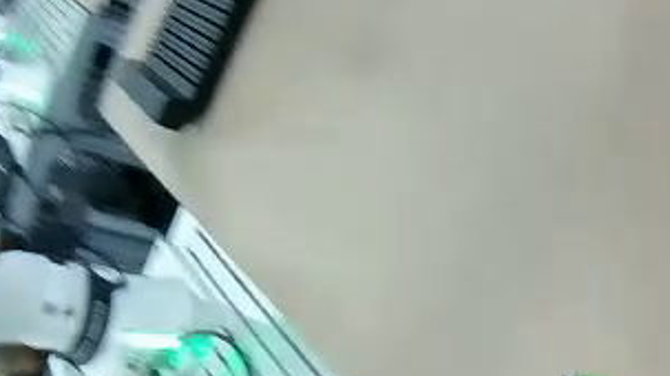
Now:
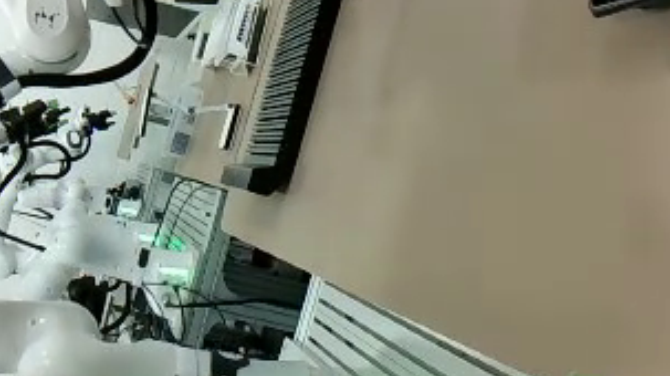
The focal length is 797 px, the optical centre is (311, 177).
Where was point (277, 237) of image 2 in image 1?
[182, 177]
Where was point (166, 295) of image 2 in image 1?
[13, 116]
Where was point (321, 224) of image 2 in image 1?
[249, 203]
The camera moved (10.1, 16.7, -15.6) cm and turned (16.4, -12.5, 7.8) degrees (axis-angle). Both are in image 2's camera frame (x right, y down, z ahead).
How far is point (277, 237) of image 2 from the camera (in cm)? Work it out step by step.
In image 1: (182, 177)
Lens distortion: small
Corrected for the turn = (182, 177) rotated by (-16.4, 12.5, -7.8) degrees = (373, 417)
Shift in y = 417 - 237 = 180 px
Pixels from centre = 417 - 177 = 240 px
Depth = (focal length · move down - pixels from centre · move ahead) / shift = (797 · 16.7 - 240 · (-15.6)) / 180 = (13309.9 - (-3744)) / 180 = 17053.9 / 180 = 94.7 cm
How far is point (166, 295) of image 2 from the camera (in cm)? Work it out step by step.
In image 1: (13, 116)
Lens distortion: too large to triangulate
Depth ≈ 218.3 cm
